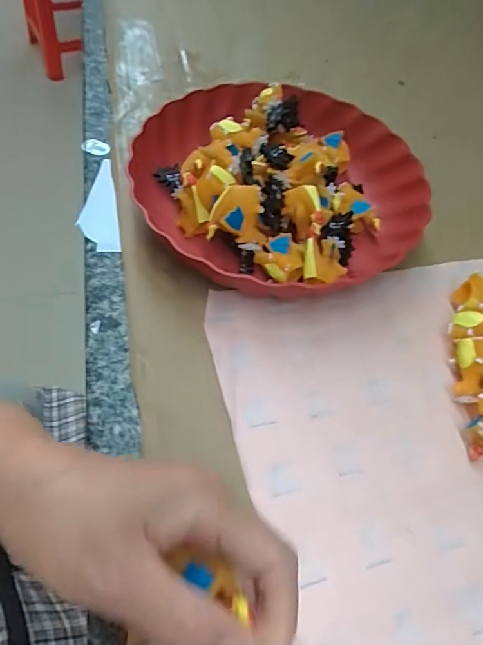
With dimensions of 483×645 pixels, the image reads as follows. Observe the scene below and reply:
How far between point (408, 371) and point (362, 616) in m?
0.16

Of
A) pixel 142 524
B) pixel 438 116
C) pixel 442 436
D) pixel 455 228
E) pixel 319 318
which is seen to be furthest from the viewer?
pixel 455 228

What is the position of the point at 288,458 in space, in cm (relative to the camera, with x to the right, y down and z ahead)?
(2.9, 8.6, 28.3)

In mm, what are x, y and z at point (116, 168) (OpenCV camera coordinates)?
(-114, -140, 410)

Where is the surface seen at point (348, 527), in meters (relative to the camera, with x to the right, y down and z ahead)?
(0.063, 0.121, 0.267)

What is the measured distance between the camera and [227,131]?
0.38 metres

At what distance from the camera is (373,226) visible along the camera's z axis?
386 millimetres

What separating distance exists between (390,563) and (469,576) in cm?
4.6

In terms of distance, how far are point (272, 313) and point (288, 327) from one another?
0.02m

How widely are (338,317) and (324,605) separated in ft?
0.63

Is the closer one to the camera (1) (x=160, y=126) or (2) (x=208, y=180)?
(2) (x=208, y=180)

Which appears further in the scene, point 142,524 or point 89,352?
point 89,352

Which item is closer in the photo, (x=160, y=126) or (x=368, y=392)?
(x=368, y=392)

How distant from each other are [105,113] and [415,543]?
478 mm

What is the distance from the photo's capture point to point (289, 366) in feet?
1.06

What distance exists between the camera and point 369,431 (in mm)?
301

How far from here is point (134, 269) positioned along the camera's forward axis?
36.7 centimetres

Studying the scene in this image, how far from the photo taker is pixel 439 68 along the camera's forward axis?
708 mm

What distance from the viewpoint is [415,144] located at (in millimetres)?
781

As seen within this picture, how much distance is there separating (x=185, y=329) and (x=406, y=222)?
0.674ft

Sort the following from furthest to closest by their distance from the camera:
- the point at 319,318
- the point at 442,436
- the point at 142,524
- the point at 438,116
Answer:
1. the point at 438,116
2. the point at 319,318
3. the point at 442,436
4. the point at 142,524

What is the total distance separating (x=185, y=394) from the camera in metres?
0.30

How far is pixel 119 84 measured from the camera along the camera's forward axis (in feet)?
1.61
